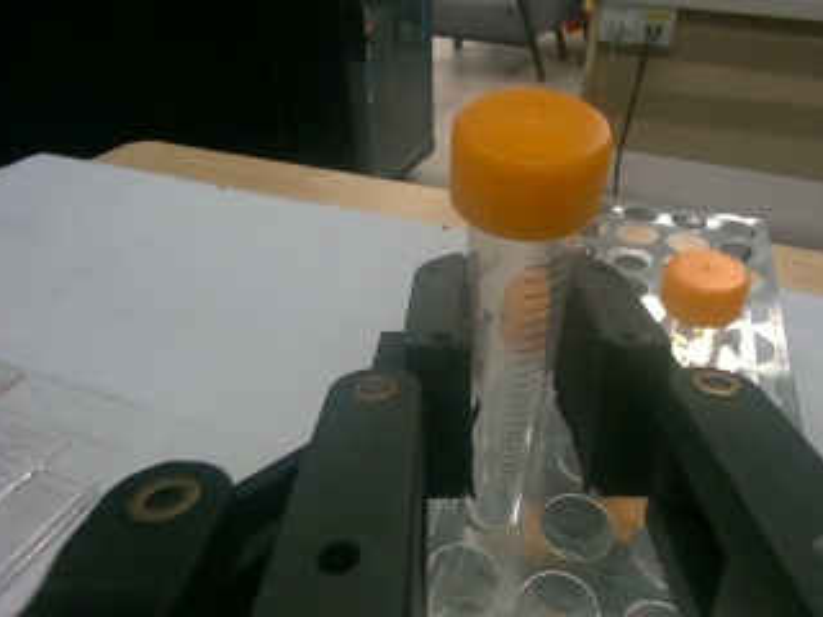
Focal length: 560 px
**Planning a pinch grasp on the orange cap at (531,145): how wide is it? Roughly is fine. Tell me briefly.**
Something like 0.02 meters.

